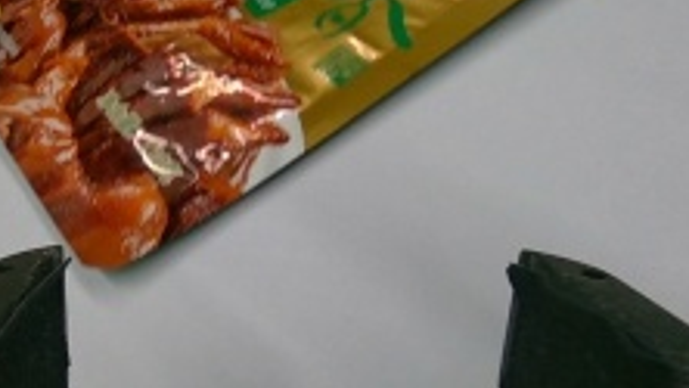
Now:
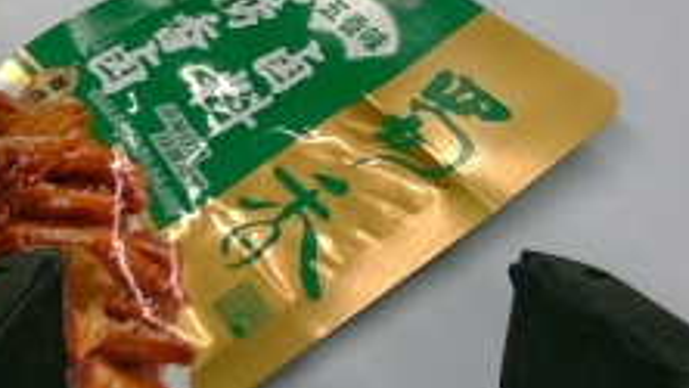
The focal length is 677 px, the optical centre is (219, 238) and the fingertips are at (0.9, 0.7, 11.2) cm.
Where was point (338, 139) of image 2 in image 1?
out of view
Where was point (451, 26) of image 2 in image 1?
out of view
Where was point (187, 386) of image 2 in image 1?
[297, 121]
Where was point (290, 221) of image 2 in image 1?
[375, 0]
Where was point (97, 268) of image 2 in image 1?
[206, 45]
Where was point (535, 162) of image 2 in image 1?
out of view
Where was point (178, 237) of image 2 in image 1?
[274, 22]
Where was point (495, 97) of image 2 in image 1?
out of view
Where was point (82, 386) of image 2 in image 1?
[199, 132]
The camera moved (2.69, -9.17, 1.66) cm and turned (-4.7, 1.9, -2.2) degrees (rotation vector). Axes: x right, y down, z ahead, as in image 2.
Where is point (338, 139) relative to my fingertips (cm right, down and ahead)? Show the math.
In image 1: out of view, so can't triangulate
Depth ≈ 21.4 cm
Right of the camera = (x − centre x) × depth ÷ focal length = (338 − 219) × 21.4 ÷ 677 = 3.8 cm
Down from the camera = (y − centre y) × depth ÷ focal length = (139 − 238) × 21.4 ÷ 677 = -3.1 cm
From the fingertips = (right, down, depth) − fingertips = (3.8, -3.1, 21.4) − (0.9, 0.7, 11.2) = (2.9, -3.8, 10.2) cm
Between the fingers? no
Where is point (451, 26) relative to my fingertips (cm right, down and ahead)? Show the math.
In image 1: out of view, so can't triangulate
Depth ≈ 22.7 cm
Right of the camera = (x − centre x) × depth ÷ focal length = (451 − 219) × 22.7 ÷ 677 = 7.8 cm
Down from the camera = (y − centre y) × depth ÷ focal length = (26 − 238) × 22.7 ÷ 677 = -7.1 cm
From the fingertips = (right, down, depth) − fingertips = (7.8, -7.1, 22.7) − (0.9, 0.7, 11.2) = (6.9, -7.8, 11.5) cm
Between the fingers? no
